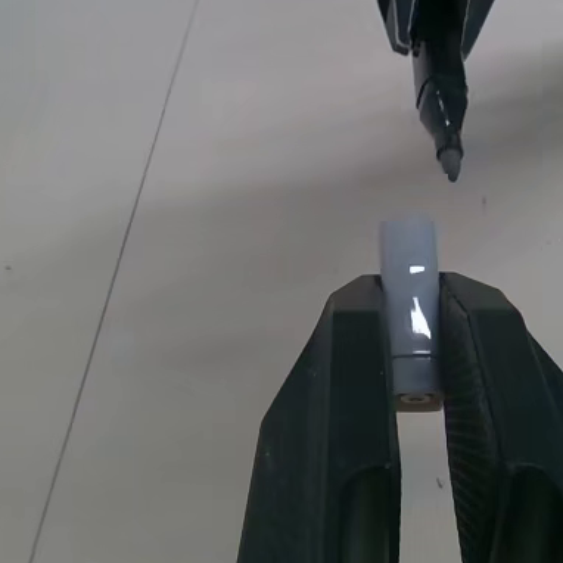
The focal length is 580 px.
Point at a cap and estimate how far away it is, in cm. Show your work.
Pixel: (408, 298)
Opposite edges: (406, 217), (417, 411)
Apparent size = √((417 - 406)² + (411 - 217)²) = 194 px
Physical size ≈ 3.2 cm
Distance = focal length × physical size / apparent size = 580 × 3.2 / 194 = 9.6 cm
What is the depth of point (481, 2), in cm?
11.9
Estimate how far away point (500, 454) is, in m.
0.061
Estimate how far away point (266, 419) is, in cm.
6.7
